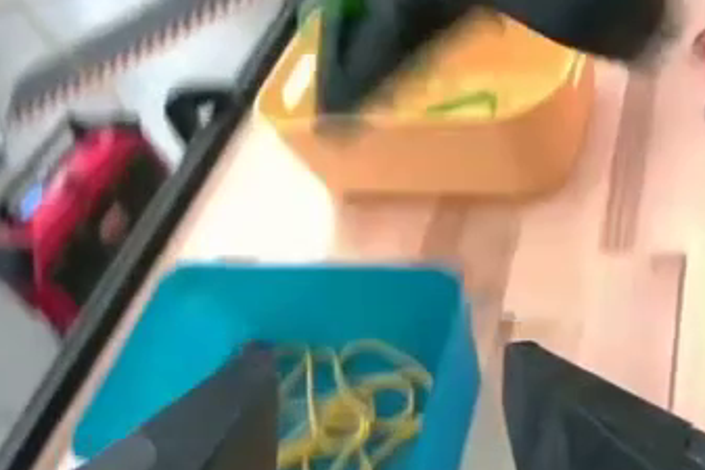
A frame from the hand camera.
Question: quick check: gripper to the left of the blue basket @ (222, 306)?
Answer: no

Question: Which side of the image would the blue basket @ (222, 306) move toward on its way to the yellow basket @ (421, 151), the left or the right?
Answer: right

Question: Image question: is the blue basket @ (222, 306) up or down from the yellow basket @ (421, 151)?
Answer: down

